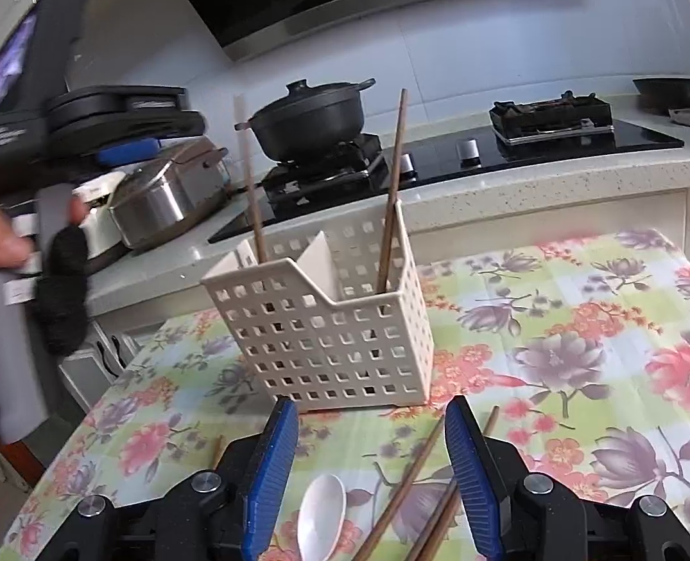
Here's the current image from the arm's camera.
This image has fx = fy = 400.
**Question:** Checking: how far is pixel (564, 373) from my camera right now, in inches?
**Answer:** 11 in

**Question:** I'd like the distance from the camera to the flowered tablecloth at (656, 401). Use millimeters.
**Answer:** 213 mm

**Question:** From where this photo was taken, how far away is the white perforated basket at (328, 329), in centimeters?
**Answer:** 29 cm

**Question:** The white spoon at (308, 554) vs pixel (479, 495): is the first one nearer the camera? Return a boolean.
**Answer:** false

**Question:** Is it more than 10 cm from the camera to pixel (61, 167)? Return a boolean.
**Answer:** true

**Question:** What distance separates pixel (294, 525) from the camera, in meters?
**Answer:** 0.24 m

